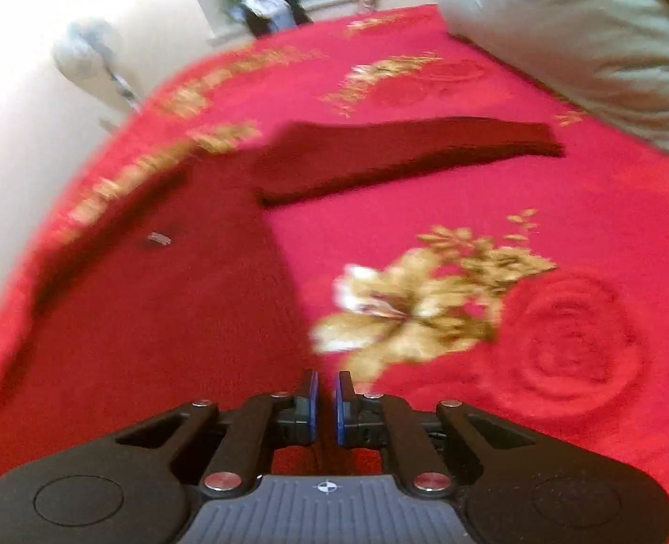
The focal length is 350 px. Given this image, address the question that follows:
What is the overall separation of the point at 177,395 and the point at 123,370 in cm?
9.4

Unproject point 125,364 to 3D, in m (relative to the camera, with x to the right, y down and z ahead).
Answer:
(-0.232, 0.100, 0.334)

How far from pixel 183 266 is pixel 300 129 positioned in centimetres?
26.4

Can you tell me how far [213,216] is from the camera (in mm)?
439

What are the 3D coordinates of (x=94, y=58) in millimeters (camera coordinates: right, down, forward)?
(-1354, -1257, 1401)

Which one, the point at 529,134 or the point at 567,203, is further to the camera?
the point at 529,134

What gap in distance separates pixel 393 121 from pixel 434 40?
1.621 feet

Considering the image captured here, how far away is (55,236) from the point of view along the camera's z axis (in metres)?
0.668

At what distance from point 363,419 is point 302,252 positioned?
0.292 metres

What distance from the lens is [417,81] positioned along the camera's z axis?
1.981ft

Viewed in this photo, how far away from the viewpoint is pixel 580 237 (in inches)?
11.61

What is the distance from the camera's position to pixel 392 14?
1081 millimetres

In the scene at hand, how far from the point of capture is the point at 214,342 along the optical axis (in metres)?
0.319

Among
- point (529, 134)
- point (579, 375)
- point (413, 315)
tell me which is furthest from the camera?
point (529, 134)

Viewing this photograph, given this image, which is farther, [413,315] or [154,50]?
[154,50]

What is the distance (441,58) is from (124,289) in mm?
766

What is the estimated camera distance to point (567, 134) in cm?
40.8

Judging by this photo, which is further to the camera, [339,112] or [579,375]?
[339,112]

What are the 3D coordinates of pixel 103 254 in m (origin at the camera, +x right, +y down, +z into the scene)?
(-0.371, -0.035, 0.485)

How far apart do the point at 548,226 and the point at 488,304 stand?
0.122m

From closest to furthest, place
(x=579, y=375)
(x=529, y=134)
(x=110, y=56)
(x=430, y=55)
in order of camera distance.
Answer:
1. (x=579, y=375)
2. (x=529, y=134)
3. (x=430, y=55)
4. (x=110, y=56)

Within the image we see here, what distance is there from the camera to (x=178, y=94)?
3.488 feet

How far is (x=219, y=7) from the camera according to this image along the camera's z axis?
1694 millimetres
